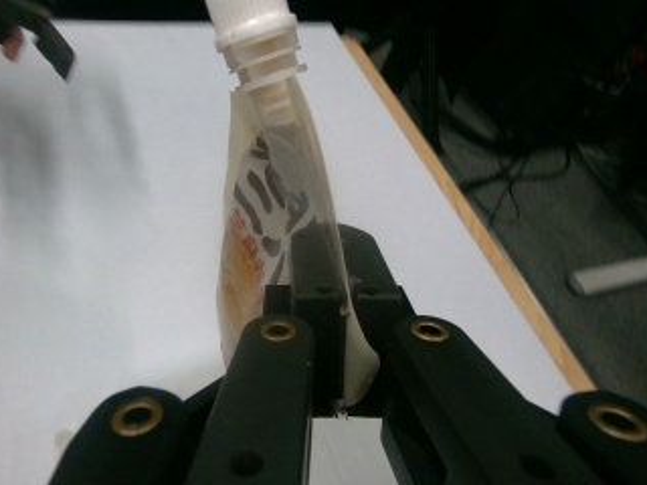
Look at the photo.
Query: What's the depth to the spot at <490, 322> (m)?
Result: 0.450 m from the camera.
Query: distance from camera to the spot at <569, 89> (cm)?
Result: Depth: 154.9 cm.
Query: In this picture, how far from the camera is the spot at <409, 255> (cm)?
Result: 47.1 cm, roughly.
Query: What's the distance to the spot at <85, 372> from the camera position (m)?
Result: It's roughly 0.315 m from the lens.
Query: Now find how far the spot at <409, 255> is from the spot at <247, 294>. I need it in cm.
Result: Roughly 33.0 cm.
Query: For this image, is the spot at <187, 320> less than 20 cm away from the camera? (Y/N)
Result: N
